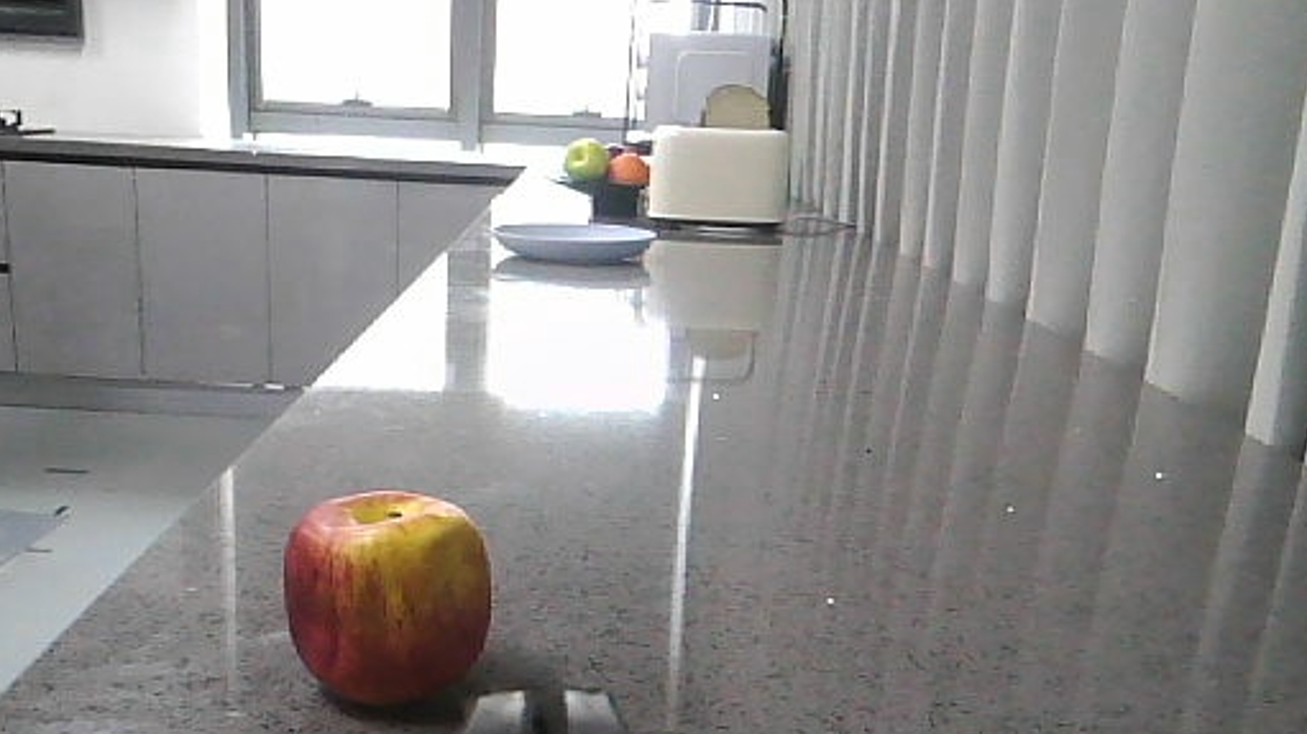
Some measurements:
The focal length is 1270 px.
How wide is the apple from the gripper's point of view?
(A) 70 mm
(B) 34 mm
A
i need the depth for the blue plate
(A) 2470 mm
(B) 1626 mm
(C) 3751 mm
B
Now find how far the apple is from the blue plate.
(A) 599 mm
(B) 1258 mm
B
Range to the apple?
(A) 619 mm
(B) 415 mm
B
